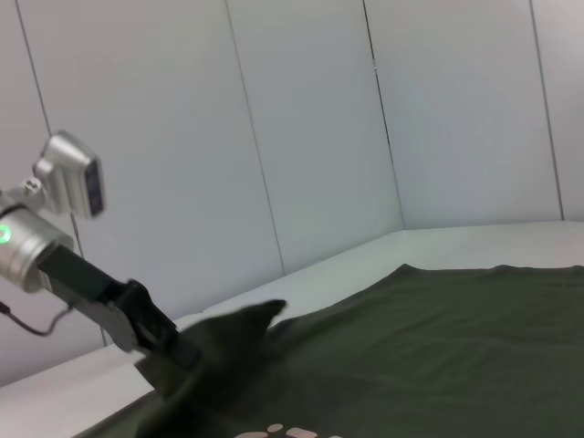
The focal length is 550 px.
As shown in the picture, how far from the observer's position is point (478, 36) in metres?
1.096

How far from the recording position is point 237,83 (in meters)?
1.077

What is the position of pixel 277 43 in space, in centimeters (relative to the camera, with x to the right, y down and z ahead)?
(-4.1, -36.8, 114.6)

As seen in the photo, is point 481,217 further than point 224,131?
Yes

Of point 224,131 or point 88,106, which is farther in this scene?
point 224,131

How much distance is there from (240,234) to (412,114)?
49.7 centimetres

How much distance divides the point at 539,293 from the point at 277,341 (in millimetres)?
319

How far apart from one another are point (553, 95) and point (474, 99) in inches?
6.30

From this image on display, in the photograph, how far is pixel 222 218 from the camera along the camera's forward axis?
1.037 m

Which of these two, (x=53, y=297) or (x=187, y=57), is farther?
(x=187, y=57)

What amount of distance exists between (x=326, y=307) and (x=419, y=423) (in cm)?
38.1

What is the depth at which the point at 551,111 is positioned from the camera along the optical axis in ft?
3.344

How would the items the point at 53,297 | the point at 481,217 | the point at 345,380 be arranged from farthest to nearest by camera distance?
the point at 481,217 > the point at 53,297 > the point at 345,380

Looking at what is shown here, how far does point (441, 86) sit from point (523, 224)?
338 millimetres

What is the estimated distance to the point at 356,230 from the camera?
4.151 ft

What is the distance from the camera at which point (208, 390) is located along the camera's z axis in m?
0.543

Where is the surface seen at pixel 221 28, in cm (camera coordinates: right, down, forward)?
(-14.5, -36.7, 106.0)

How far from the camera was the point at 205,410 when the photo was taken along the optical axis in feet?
1.704

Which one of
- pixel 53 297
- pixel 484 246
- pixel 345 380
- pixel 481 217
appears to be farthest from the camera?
pixel 481 217

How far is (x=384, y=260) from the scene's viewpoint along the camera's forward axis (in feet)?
3.427

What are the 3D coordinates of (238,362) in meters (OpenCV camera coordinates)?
(-0.062, 0.150, 0.586)

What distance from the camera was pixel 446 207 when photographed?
1.243m

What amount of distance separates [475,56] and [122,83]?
67.9cm
